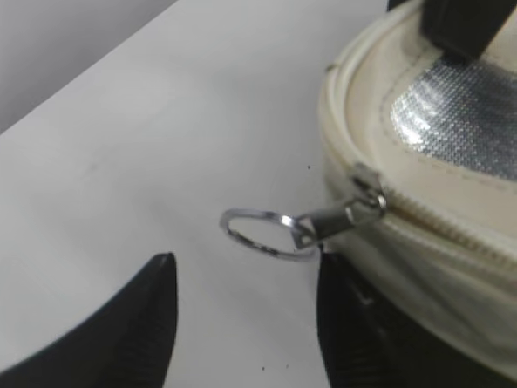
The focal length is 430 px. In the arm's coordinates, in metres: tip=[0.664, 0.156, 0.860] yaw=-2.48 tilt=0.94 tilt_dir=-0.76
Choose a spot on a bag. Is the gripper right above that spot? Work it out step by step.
Bag: pixel (430, 188)
Where the gripper would land: (288, 354)
Error right in the image ~ 0.045 m
Error up in the image ~ 0.013 m
Image right, in the arm's axes = (cos(yaw), sin(yaw)) = (cos(-2.48), sin(-2.48)) = (-0.789, -0.614)
Image up, in the arm's axes = (-sin(yaw), cos(yaw)) = (0.614, -0.789)
Move = error right * image right + error up * image up = 0.045 * (-0.789, -0.614) + 0.013 * (0.614, -0.789) = (-0.028, -0.038) m
New position = tip + move = (0.664, 0.156) + (-0.028, -0.038) = (0.636, 0.118) m
Distance to move = sqrt((-0.028)**2 + (-0.038)**2) = 0.047 m
Lined up (within 0.02 m)? 0.047 >= 0.02, so no
